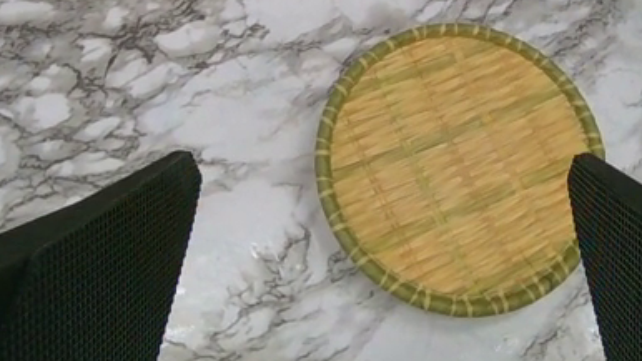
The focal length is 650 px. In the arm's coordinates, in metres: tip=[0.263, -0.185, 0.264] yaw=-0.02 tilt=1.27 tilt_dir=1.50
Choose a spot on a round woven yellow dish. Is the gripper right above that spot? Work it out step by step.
Round woven yellow dish: pixel (456, 165)
Going straight down, the gripper lands at: (337, 281)
Gap right in the image ≈ 0.070 m
Gap up in the image ≈ 0.068 m
Image right, in the arm's axes = (cos(yaw), sin(yaw)) = (cos(-0.02), sin(-0.02)) = (1.000, -0.020)
Image up, in the arm's axes = (-sin(yaw), cos(yaw)) = (0.020, 1.000)
Move = gap right * image right + gap up * image up = 0.070 * (1.000, -0.020) + 0.068 * (0.020, 1.000) = (0.071, 0.067) m
New position = tip + move = (0.263, -0.185) + (0.071, 0.067) = (0.334, -0.118) m
Length of the move = sqrt(0.071^2 + 0.067^2) = 0.098 m
Lined up (within 0.02 m)? 0.098 >= 0.02, so no
